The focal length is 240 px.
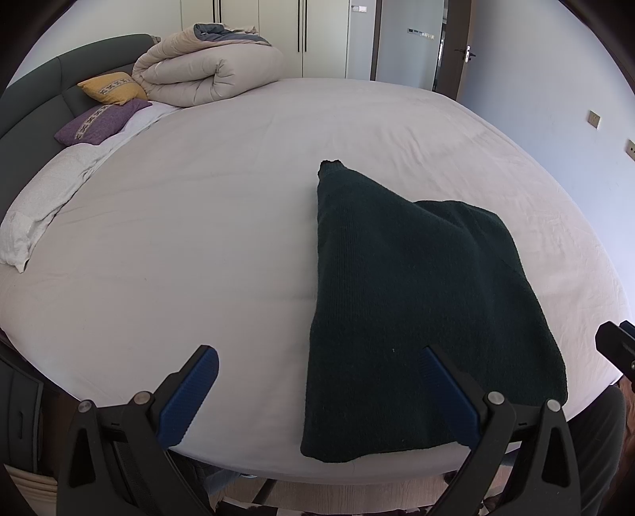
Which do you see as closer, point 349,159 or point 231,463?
point 231,463

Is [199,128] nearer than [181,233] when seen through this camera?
No

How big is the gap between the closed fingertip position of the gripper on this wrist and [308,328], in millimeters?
74

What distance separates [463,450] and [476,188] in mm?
407

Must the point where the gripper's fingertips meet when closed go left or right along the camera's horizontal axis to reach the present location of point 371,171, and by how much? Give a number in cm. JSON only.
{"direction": "right", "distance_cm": 8.7}

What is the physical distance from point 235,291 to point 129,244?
0.654 feet

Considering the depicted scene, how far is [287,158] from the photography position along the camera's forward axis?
0.392 meters

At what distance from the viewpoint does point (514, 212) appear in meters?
0.318

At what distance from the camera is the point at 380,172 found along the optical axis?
1.192ft

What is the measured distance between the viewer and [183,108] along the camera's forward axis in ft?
2.817

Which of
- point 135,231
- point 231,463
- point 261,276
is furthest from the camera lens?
point 135,231

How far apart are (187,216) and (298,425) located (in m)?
0.289

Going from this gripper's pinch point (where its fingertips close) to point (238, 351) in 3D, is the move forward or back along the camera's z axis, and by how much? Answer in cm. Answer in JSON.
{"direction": "forward", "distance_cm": 5.8}

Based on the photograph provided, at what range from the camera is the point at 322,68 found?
73.85 inches

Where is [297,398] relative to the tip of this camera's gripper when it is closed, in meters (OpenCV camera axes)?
(-0.015, 0.057, 0.038)

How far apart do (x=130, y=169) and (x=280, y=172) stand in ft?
1.437

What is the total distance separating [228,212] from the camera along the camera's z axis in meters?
0.299

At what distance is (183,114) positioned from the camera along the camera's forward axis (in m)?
0.734

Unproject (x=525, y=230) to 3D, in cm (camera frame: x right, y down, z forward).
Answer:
(34.2, -7.6, 29.0)

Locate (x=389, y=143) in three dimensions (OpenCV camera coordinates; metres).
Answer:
(0.153, -0.284, 0.449)

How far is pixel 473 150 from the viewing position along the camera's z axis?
480 mm

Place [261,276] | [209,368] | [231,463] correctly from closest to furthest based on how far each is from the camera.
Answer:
[209,368], [231,463], [261,276]

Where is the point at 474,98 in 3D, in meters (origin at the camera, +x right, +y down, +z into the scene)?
(1.520, -1.727, 1.517)

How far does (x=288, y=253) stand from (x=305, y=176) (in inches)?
6.31

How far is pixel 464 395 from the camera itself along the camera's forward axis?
0.228ft

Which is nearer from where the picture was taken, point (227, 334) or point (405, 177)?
point (227, 334)

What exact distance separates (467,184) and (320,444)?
445 mm
